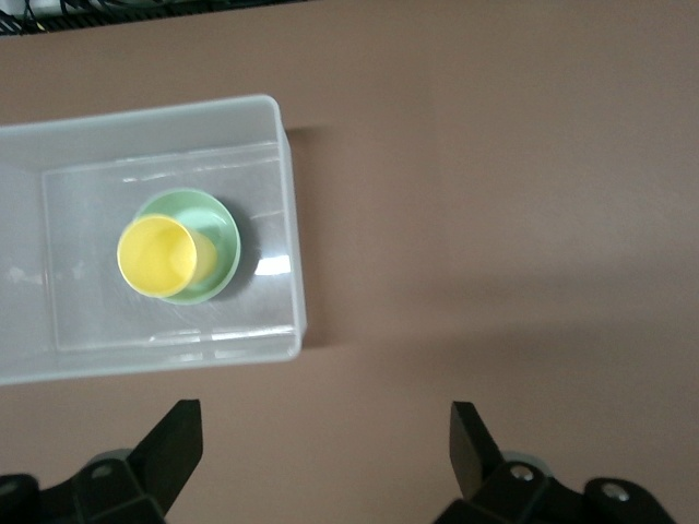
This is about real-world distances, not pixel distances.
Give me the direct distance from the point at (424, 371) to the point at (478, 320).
About 8.2cm.
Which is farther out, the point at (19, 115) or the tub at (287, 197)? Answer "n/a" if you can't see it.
The point at (19, 115).
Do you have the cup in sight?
Yes.
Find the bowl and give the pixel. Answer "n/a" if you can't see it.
(223, 242)
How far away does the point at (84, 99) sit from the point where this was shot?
About 48.7cm.
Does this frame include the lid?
No.
